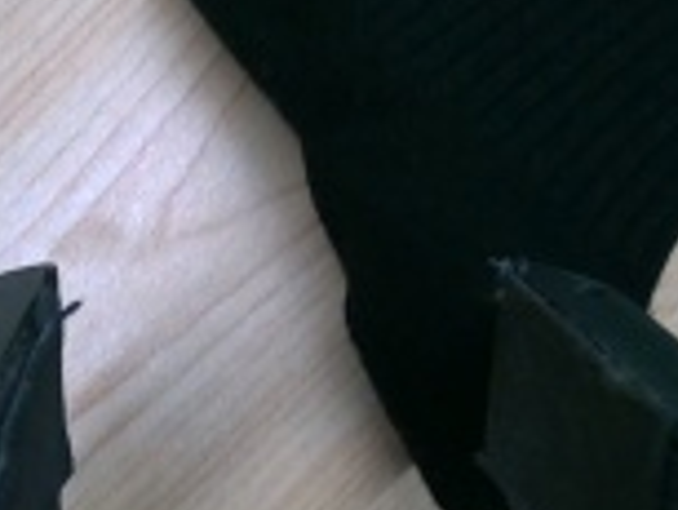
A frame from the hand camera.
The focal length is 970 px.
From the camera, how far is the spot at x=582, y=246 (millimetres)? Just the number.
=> 110
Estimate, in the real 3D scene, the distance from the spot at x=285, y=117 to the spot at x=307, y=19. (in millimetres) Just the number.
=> 31
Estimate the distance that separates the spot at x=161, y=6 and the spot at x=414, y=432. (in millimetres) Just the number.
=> 75
